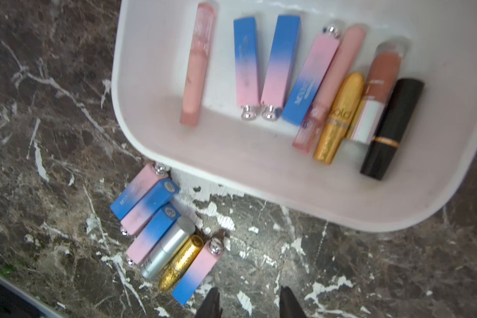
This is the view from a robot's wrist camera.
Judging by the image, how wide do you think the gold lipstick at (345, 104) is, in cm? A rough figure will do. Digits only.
2

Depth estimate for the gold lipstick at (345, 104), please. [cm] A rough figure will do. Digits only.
16

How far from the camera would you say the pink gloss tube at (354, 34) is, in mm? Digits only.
161

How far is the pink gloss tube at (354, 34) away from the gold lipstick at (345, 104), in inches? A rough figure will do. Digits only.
2

